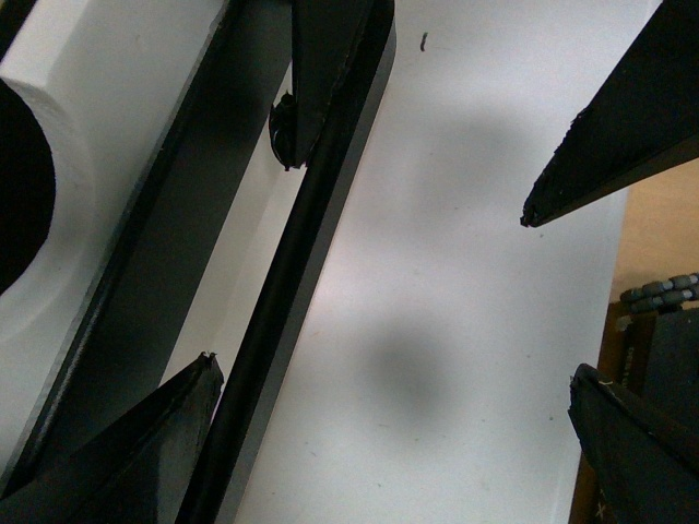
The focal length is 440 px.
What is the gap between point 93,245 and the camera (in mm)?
91

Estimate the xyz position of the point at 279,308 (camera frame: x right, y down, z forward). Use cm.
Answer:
(-1.7, 1.0, 10.5)

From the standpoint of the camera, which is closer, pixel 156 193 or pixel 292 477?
pixel 156 193

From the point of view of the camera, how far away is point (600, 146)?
0.101 metres

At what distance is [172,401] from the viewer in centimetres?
8.1

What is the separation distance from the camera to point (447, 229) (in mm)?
249

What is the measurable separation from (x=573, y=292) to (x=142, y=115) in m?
0.218

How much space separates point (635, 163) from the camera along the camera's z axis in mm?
93

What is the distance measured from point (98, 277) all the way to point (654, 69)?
0.126 meters

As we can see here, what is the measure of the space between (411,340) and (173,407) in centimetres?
17.1

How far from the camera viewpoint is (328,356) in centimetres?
24.3

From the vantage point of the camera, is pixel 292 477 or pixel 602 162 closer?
pixel 602 162

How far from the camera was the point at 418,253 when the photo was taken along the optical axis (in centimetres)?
24.9

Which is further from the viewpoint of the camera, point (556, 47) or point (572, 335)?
point (556, 47)

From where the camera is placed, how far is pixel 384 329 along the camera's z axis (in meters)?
0.241

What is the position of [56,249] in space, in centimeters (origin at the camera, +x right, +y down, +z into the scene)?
(-5.9, -0.4, 8.6)

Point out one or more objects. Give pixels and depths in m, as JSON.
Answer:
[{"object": "bar handle", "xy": [277, 296], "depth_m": 0.105}]

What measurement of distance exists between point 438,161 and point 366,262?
76mm
